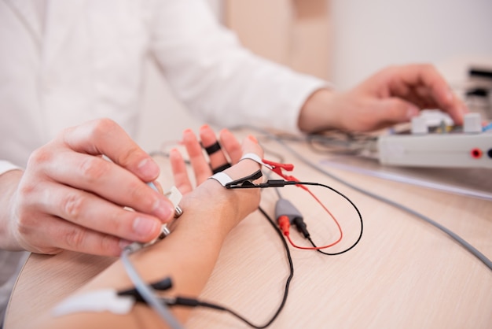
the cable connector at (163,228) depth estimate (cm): 24
